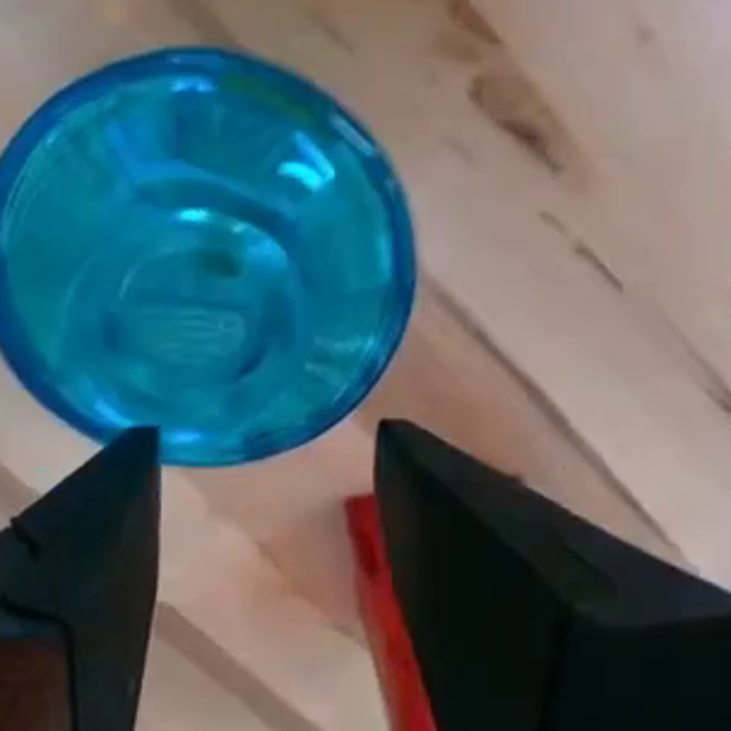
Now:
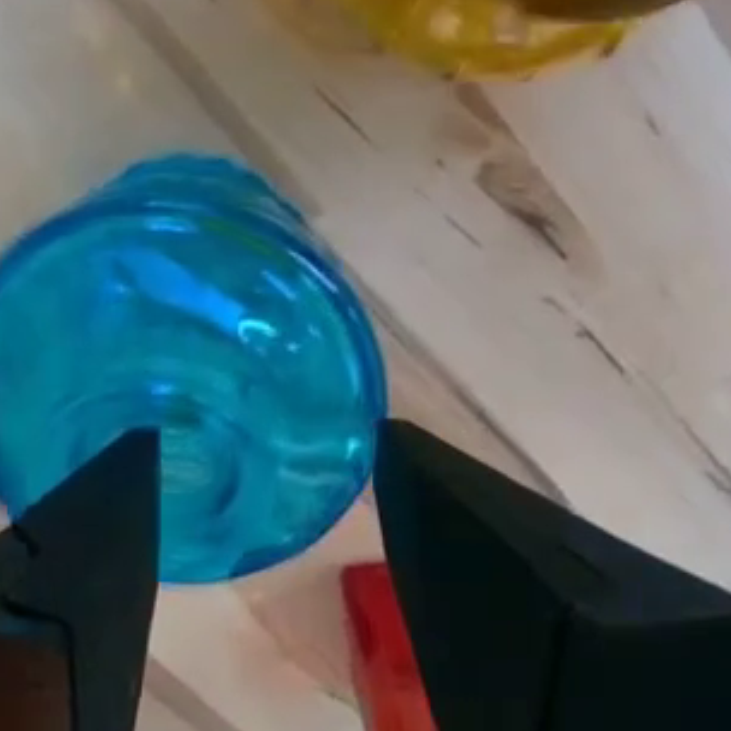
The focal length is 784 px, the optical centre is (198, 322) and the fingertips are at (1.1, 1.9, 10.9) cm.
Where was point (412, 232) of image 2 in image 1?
[408, 150]
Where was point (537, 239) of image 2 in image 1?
[530, 153]
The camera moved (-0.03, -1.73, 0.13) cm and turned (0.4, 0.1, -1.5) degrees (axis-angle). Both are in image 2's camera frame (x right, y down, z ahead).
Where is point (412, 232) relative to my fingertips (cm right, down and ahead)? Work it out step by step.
Same point in image 1: (408, 150)
Lens distortion: small
With the camera's turn undone = (408, 150) rotated by (-0.4, -0.1, 1.5) degrees = (411, 161)
Shift in y = 161 - 232 = -71 px
Pixels from centre = 161 - 322 = -161 px
Depth = (focal length * move down - pixels from centre * move ahead) / shift = (784 * (-1.73) - (-161) * 0.13) / (-71) = (-1356.32 - (-20.93)) / (-71) = -1335.39 / (-71) = 18.8 cm
Right of the camera = (x - centre x) * depth / focal length = (412 - 198) * 18.8 / 784 = 5.1 cm
Down from the camera = (y - centre y) * depth / focal length = (232 - 322) * 18.8 / 784 = -2.2 cm
Offset = (right, down, depth) - fingertips = (5.1, -2.2, 18.8) - (1.1, 1.9, 10.9) = (4.0, -4.1, 7.9) cm
Would closing now pinch that exact spot? no
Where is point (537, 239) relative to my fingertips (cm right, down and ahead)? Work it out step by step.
Same point in image 1: (530, 153)
Lens distortion: small
With the camera's turn undone = (530, 153) rotated by (-0.4, -0.1, 1.5) degrees = (532, 168)
Shift in y = 168 - 239 = -71 px
Pixels from centre = 168 - 322 = -154 px
Depth = (focal length * move down - pixels from centre * move ahead) / shift = (784 * (-1.73) - (-154) * 0.13) / (-71) = (-1356.32 - (-20.02)) / (-71) = -1336.3 / (-71) = 18.8 cm
Right of the camera = (x - centre x) * depth / focal length = (537 - 198) * 18.8 / 784 = 8.1 cm
Down from the camera = (y - centre y) * depth / focal length = (239 - 322) * 18.8 / 784 = -2.0 cm
Offset = (right, down, depth) - fingertips = (8.1, -2.0, 18.8) - (1.1, 1.9, 10.9) = (7.0, -3.9, 7.9) cm
Would closing now pinch that exact spot? no
